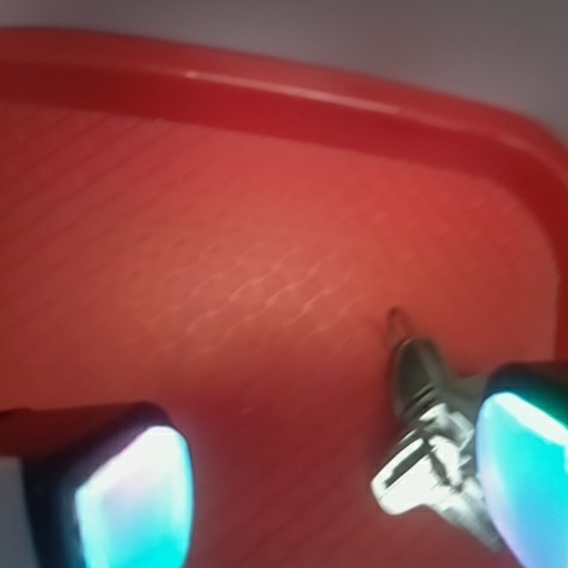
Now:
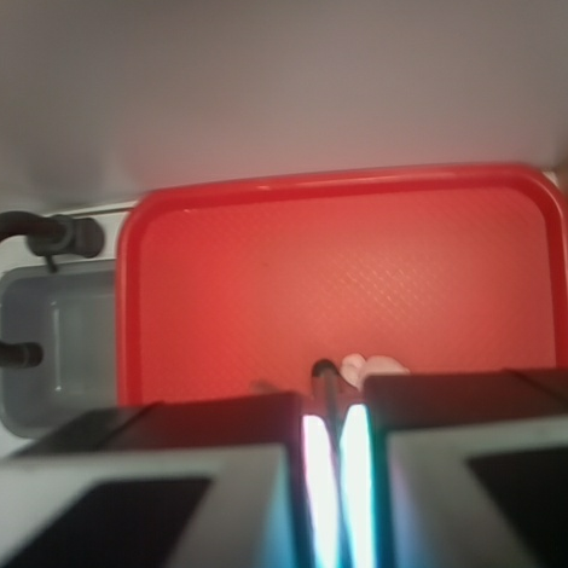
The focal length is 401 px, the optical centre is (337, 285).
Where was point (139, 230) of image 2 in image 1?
out of view
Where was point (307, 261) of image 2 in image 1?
out of view
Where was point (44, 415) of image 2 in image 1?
out of view
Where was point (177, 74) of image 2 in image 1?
out of view
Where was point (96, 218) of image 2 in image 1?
out of view
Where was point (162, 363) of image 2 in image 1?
out of view
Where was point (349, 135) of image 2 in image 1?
out of view
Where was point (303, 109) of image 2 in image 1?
out of view
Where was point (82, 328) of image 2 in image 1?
out of view
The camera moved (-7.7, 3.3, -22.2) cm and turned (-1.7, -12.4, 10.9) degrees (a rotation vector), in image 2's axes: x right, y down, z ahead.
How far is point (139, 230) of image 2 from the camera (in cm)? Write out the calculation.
Match in image 1: out of view, so can't triangulate
Depth by eye: about 36.9 cm
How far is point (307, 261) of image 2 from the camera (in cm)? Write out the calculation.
Match in image 1: out of view, so can't triangulate
Depth by eye: about 35.9 cm
